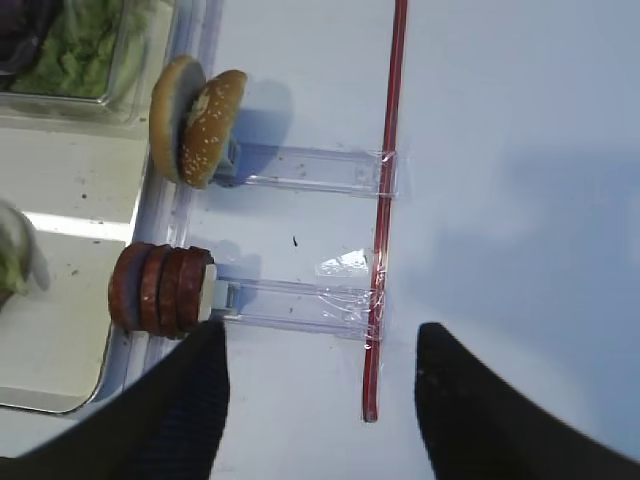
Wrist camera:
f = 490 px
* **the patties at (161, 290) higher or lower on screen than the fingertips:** Higher
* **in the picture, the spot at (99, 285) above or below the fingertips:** Above
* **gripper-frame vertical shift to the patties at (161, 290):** Down 9cm
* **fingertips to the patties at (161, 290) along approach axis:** 19cm
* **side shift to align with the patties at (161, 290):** Left 11cm
